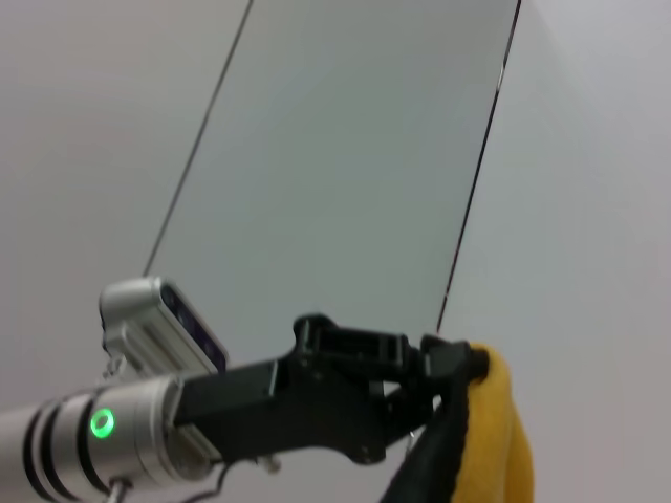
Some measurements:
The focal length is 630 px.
The spot at pixel <376, 409> is at a depth of 365 millimeters.
Comparing the spot at pixel <492, 245> and the spot at pixel <624, 392>, the more distant object is the spot at pixel <492, 245>.
The depth at the spot at pixel <345, 209> is 887 millimeters.
The spot at pixel <394, 249> lies at roughly 899 millimeters from the camera.
Along the camera's viewing axis, the spot at pixel <29, 257> is 764 millimeters out.
The depth at the spot at pixel <329, 104> is 907 millimeters.
